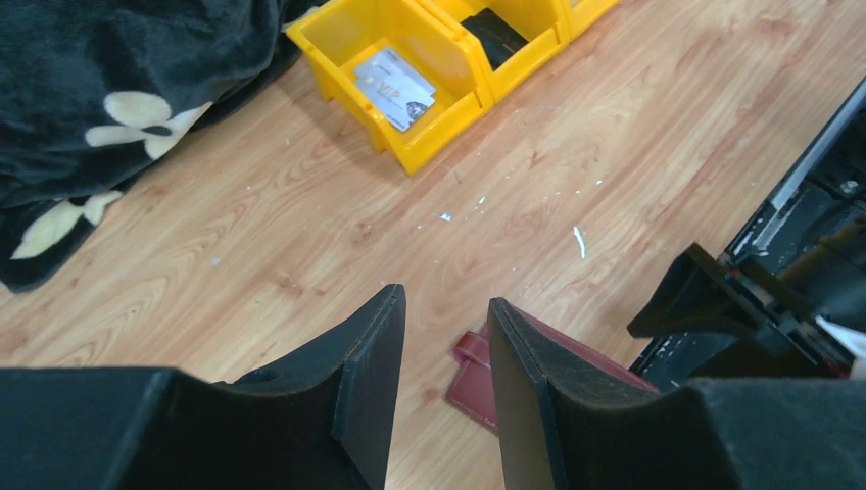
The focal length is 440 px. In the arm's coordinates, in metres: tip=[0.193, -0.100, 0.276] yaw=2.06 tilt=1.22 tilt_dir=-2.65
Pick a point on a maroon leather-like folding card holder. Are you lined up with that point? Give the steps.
Maroon leather-like folding card holder: at (470, 392)
Going straight down, the gripper lands at: (445, 370)
Gap right in the image ≈ 0.022 m
Gap up in the image ≈ -0.020 m
Image right, in the arm's axes = (cos(yaw), sin(yaw)) = (cos(2.06), sin(2.06)) = (-0.470, 0.883)
Image up, in the arm's axes = (-sin(yaw), cos(yaw)) = (-0.883, -0.470)
Move = gap right × image right + gap up × image up = 0.022 × (-0.470, 0.883) + (-0.020) × (-0.883, -0.470) = (0.007, 0.029) m
Target = tip + move = (0.193, -0.100) + (0.007, 0.029) = (0.200, -0.071) m
Length of the move = √(0.007² + 0.029²) = 0.030 m
Lined up (within 0.02 m)? 0.030 ≥ 0.02, so no
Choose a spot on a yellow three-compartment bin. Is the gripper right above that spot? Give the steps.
Yellow three-compartment bin: at (341, 35)
Going straight down, the gripper lands at: (445, 370)
Gap right in the image ≈ -0.115 m
Gap up in the image ≈ 0.339 m
Image right, in the arm's axes = (cos(yaw), sin(yaw)) = (cos(2.06), sin(2.06)) = (-0.470, 0.883)
Image up, in the arm's axes = (-sin(yaw), cos(yaw)) = (-0.883, -0.470)
Move = gap right × image right + gap up × image up = -0.115 × (-0.470, 0.883) + 0.339 × (-0.883, -0.470) = (-0.245, -0.261) m
Target = tip + move = (0.193, -0.100) + (-0.245, -0.261) = (-0.052, -0.361) m
Length of the move = √((-0.245)² + (-0.261)²) = 0.358 m
Lined up (within 0.02 m)? 0.358 ≥ 0.02, so no
